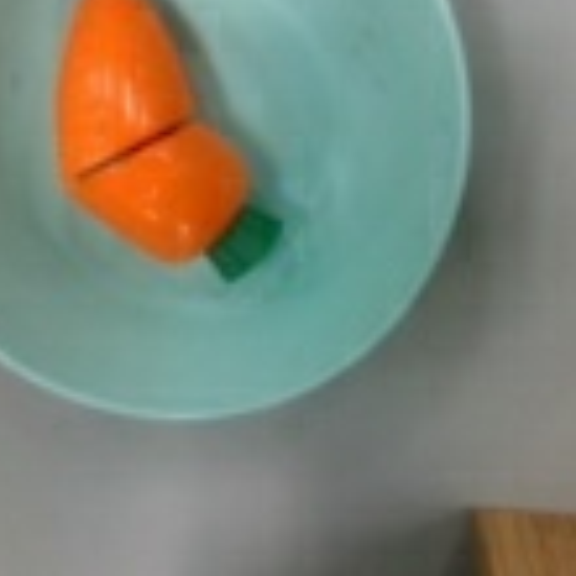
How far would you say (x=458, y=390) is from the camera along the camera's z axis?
0.228m

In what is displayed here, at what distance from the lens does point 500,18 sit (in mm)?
199

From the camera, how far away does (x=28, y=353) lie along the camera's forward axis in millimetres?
187

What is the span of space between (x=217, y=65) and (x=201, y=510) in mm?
136

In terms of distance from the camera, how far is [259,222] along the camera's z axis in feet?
0.659

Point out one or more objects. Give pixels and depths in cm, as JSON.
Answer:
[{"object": "bowl", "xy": [348, 269], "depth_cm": 20.3}]

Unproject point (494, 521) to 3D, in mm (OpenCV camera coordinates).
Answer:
(61, 69, 233)

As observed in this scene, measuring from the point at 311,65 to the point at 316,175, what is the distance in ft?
0.092

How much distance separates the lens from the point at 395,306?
178 millimetres

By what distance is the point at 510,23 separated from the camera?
199mm

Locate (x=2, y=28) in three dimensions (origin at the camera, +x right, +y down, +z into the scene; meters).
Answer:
(-0.069, -0.063, 0.200)

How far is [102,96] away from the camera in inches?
7.35

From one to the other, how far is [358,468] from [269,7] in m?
0.134

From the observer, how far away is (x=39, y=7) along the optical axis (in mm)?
201

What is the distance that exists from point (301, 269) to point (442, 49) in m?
0.074
